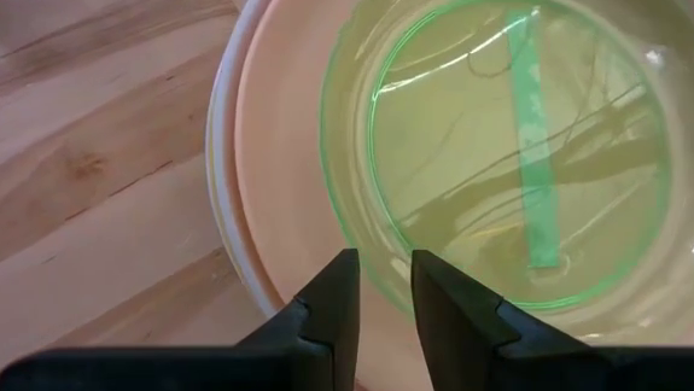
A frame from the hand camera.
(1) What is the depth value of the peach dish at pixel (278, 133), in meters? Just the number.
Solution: 0.126
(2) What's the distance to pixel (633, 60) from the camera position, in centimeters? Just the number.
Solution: 15.3
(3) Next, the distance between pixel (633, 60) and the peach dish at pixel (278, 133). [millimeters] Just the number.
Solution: 143
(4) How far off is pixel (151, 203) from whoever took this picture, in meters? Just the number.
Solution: 0.181
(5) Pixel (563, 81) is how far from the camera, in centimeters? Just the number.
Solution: 15.7
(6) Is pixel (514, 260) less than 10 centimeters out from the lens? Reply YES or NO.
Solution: NO.
